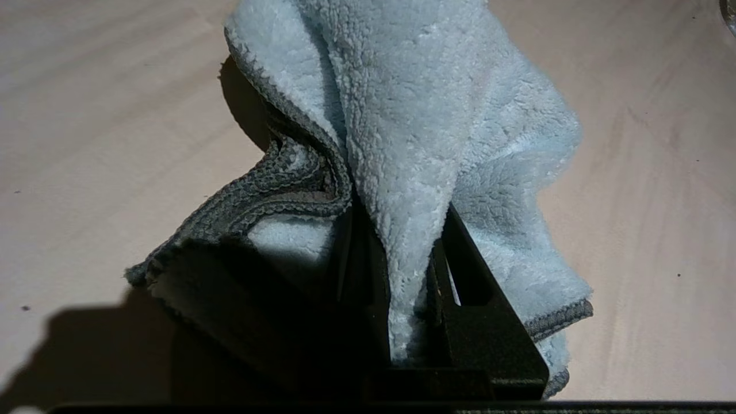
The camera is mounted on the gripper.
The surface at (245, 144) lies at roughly 148 millimetres from the camera.
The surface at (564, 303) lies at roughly 131 millimetres from the camera.
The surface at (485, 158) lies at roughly 137 millimetres from the camera.
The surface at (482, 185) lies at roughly 135 millimetres from the camera.
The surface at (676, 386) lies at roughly 183 millimetres from the camera.
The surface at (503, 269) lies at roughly 132 millimetres from the camera.
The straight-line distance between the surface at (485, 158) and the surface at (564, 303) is 59 millimetres.
